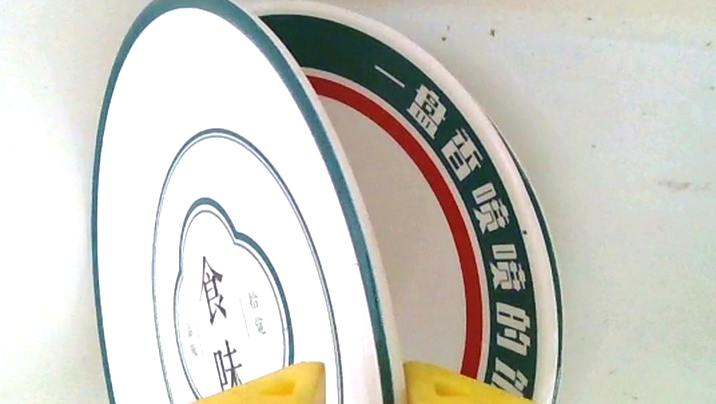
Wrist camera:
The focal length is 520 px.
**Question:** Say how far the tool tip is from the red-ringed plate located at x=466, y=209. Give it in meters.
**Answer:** 0.061 meters.

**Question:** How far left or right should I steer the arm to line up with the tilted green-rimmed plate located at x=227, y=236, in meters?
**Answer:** Left: 0.035 meters.

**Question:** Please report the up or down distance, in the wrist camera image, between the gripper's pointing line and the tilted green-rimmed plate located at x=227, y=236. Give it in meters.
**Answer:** Up: 0.004 meters.

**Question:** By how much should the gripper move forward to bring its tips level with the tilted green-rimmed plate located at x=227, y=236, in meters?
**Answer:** 0.047 meters.

